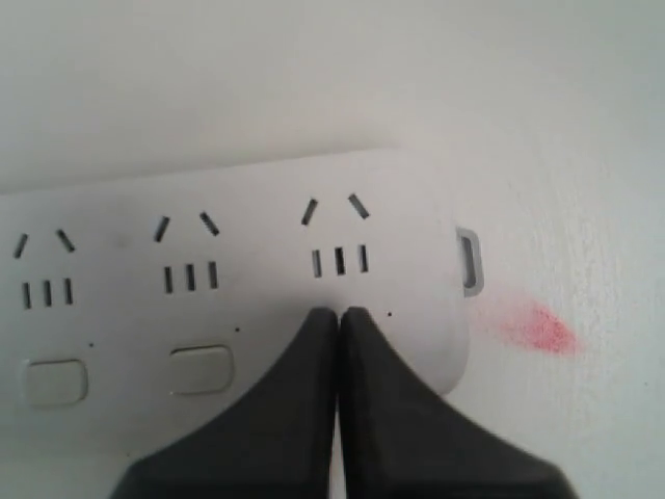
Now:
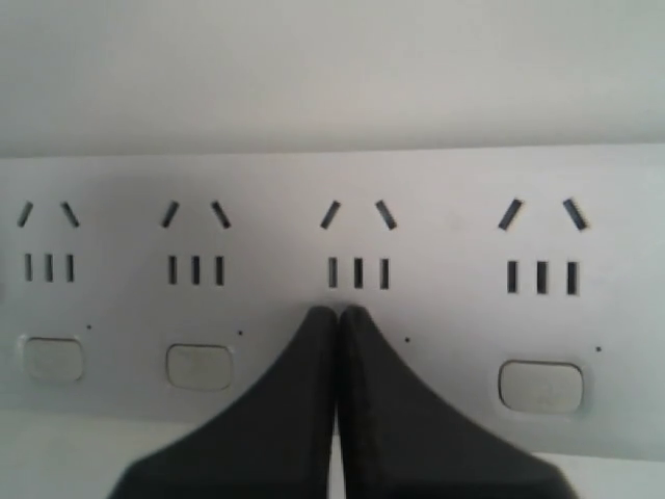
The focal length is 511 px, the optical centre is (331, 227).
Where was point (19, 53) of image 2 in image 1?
out of view
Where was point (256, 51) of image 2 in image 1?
out of view
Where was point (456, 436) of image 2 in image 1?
on the gripper
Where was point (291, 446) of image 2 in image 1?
on the gripper
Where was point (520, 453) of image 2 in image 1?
on the gripper
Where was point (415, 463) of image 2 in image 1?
on the gripper
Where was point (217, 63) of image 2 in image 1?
out of view
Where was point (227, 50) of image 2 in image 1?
out of view
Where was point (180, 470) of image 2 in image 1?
on the gripper
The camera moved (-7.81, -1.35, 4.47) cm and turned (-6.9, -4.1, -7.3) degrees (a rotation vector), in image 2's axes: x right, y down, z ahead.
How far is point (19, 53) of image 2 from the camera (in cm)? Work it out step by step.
In image 1: out of view, so can't triangulate
Estimated depth ≈ 14.2 cm
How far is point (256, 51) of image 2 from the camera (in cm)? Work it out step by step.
In image 1: out of view, so can't triangulate
Estimated depth ≈ 13.2 cm
